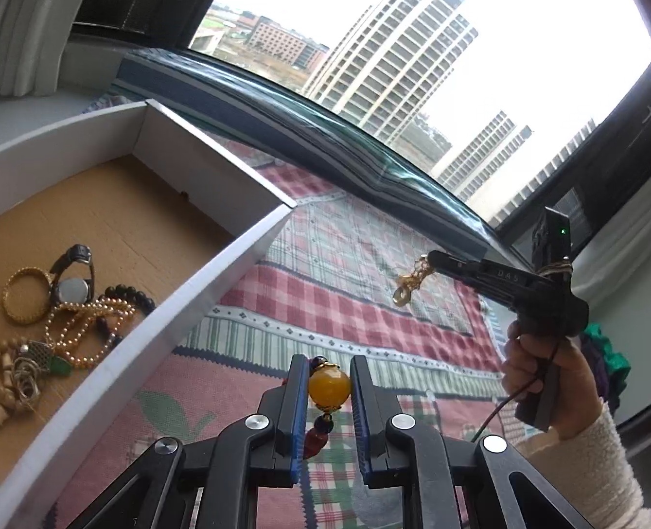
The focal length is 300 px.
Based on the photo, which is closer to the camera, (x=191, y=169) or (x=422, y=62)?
(x=191, y=169)

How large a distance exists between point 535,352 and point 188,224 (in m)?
0.479

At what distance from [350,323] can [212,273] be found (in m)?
0.287

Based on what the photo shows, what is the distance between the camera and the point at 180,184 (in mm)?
448

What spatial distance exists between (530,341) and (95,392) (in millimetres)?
365

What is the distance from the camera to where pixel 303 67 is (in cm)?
73.0

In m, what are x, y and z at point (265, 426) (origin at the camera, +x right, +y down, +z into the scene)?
(-0.016, 0.042, 0.070)

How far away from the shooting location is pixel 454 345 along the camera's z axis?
637mm

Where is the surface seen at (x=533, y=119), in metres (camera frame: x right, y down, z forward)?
(0.783, -0.571, 0.841)

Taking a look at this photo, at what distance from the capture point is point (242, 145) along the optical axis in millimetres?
667

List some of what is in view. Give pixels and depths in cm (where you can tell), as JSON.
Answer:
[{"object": "white cardboard box", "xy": [193, 302], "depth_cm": 25.2}, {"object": "red bead bracelet", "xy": [329, 388]}, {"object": "watch", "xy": [72, 277], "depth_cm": 26.5}]

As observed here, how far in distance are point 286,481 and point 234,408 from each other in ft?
0.908

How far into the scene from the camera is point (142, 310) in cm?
30.0

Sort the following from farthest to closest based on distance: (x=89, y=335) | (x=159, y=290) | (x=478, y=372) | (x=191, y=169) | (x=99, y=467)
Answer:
(x=478, y=372) > (x=191, y=169) > (x=159, y=290) > (x=89, y=335) > (x=99, y=467)

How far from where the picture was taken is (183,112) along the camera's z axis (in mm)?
590

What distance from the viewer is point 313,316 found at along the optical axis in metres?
0.460

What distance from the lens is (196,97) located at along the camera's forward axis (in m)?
0.578

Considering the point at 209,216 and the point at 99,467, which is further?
the point at 209,216
